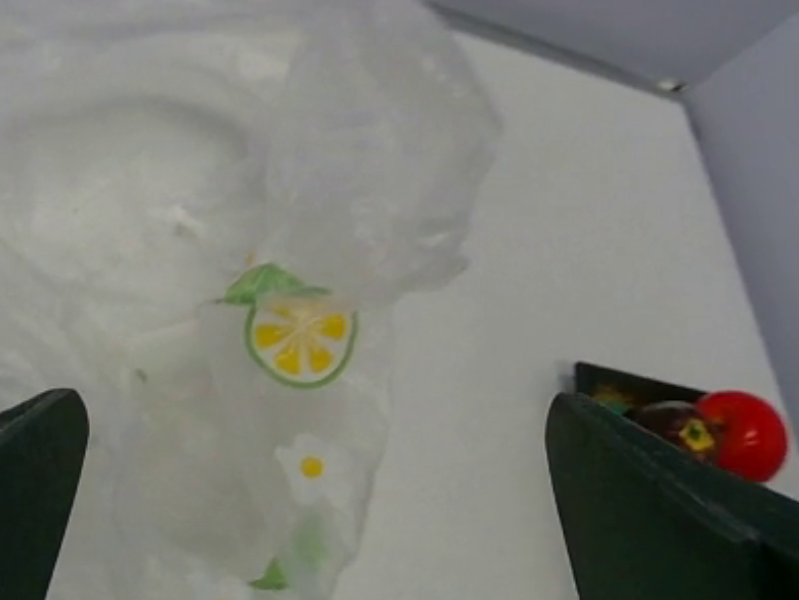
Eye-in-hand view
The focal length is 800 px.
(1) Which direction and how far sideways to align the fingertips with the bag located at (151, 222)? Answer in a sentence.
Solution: The lateral shift required before the jaws line up with the bag located at (151, 222) is 12.3 centimeters left.
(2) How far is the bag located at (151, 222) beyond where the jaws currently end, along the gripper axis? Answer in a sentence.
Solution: Along the tool axis, the bag located at (151, 222) sits beyond the tool tip by 29.4 centimeters.
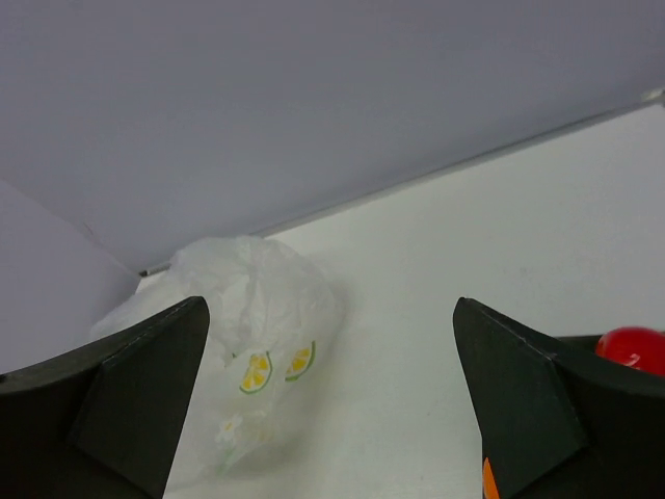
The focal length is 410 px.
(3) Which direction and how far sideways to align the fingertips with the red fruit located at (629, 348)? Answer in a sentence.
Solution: The lateral shift required before the jaws line up with the red fruit located at (629, 348) is 21.7 centimeters right.
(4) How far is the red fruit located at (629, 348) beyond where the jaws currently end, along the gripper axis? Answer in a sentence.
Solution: Along the tool axis, the red fruit located at (629, 348) sits beyond the tool tip by 5.7 centimeters.
